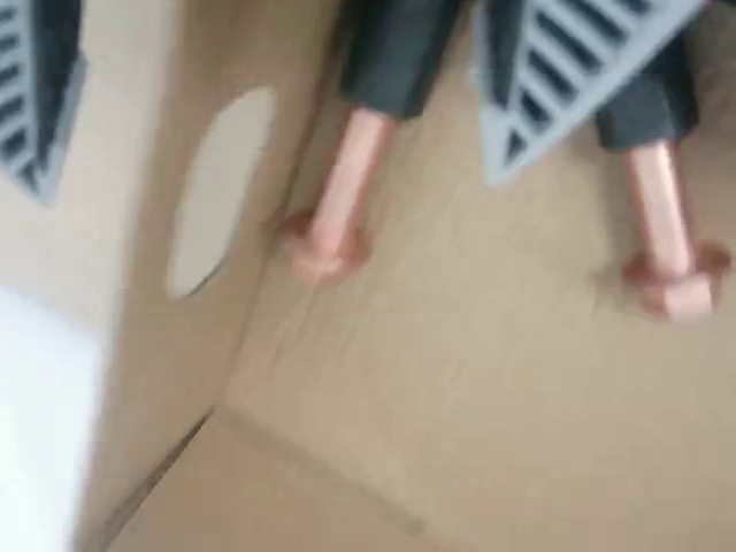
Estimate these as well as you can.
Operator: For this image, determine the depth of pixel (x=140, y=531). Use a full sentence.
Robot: The depth of pixel (x=140, y=531) is 6.5 inches.
